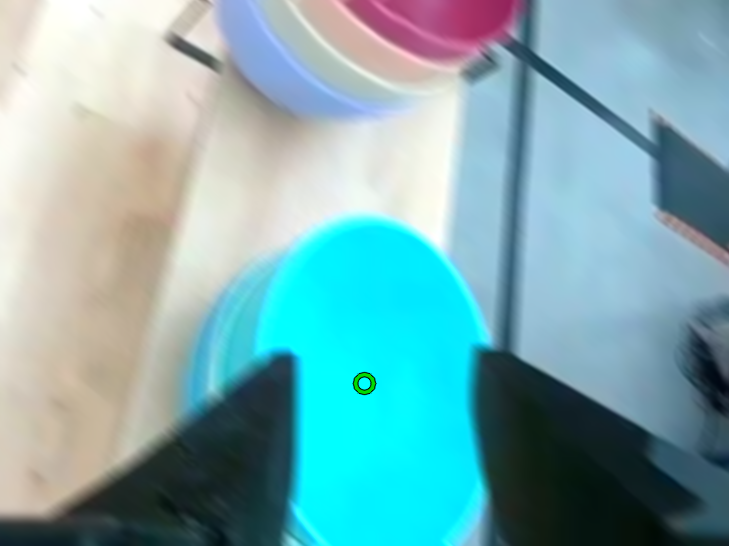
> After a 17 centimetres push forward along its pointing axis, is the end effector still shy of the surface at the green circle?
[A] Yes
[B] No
[A] Yes
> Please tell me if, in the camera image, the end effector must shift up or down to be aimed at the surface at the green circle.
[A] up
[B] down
[B] down
